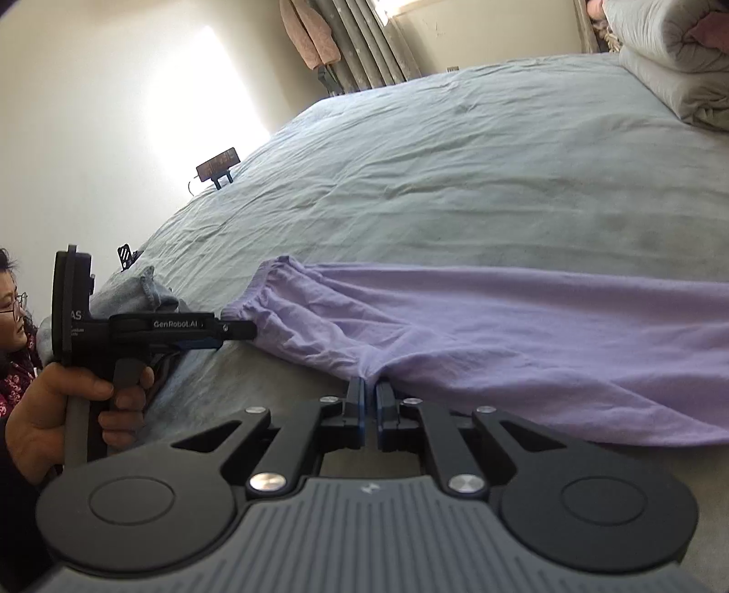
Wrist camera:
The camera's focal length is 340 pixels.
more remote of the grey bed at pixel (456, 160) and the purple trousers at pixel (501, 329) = the grey bed
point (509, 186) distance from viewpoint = 13.6 inches
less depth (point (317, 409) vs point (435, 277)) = point (317, 409)
